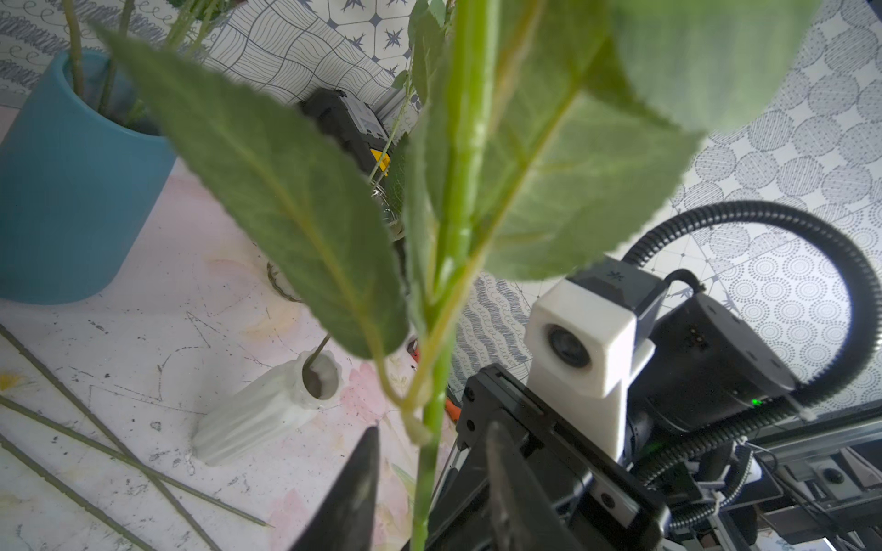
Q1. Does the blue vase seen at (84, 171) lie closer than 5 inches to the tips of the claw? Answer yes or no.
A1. No

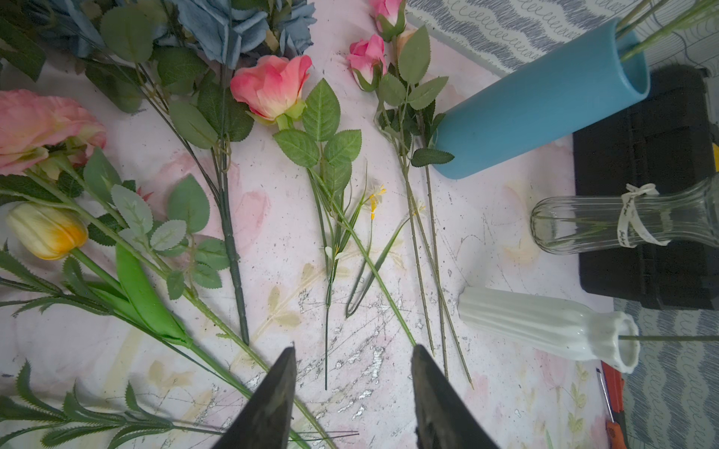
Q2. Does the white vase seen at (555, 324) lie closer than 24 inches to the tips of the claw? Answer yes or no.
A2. Yes

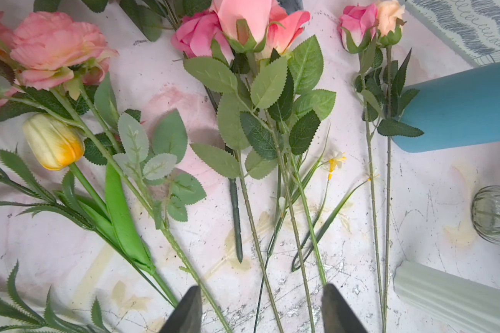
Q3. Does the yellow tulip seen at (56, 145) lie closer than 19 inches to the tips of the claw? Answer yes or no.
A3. Yes

